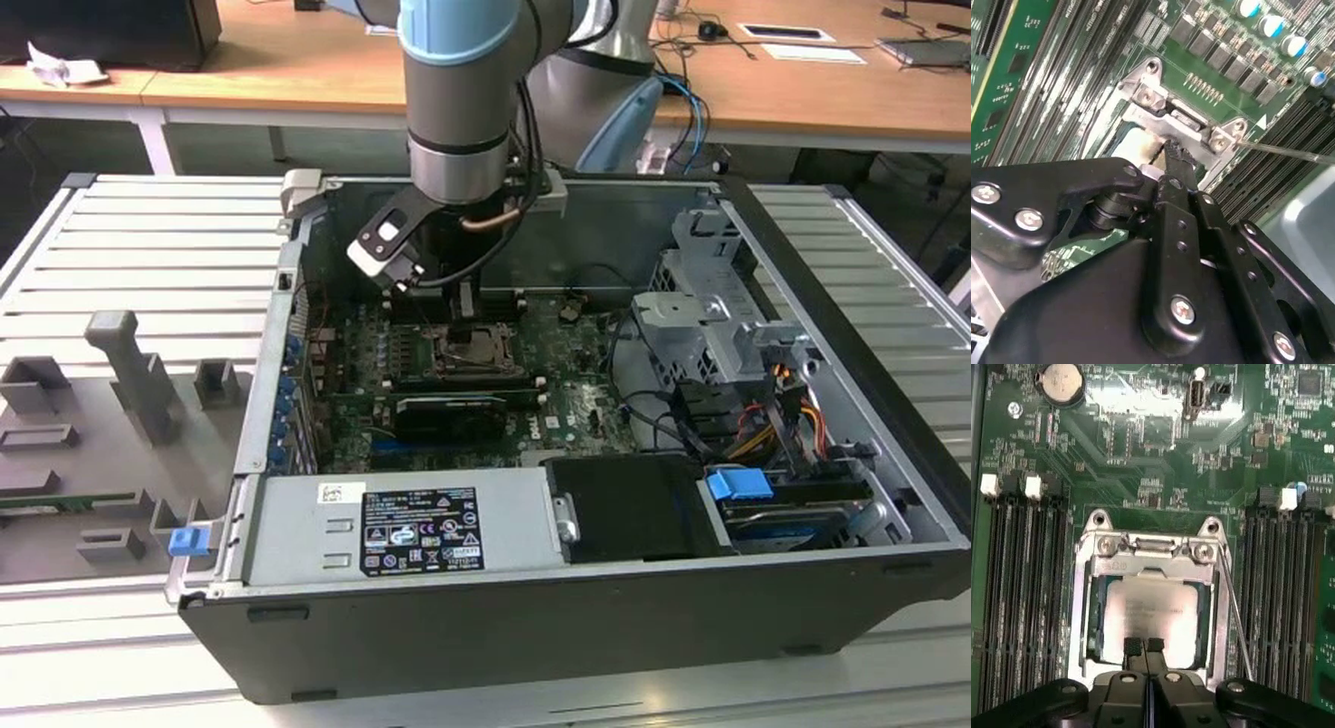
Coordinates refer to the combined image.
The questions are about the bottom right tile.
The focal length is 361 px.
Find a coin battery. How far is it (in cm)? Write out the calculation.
Position in the image: (1059, 382)
Edge pixels: (1041, 392), (1082, 375)
Apparent size = √((1082 − 1041)² + (392 − 375)²) = 44 px
Real size ≈ 2.2 cm
Depth = focal length × real size ÷ apparent size = 361 × 2.2 ÷ 44 = 18.1 cm
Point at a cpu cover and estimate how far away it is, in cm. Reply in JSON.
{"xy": [1148, 551], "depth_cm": 17.1}
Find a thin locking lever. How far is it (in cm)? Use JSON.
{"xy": [1236, 610], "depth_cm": 17.3}
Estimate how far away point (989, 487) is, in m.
0.161
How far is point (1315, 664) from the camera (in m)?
0.164
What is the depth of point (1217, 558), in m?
0.173
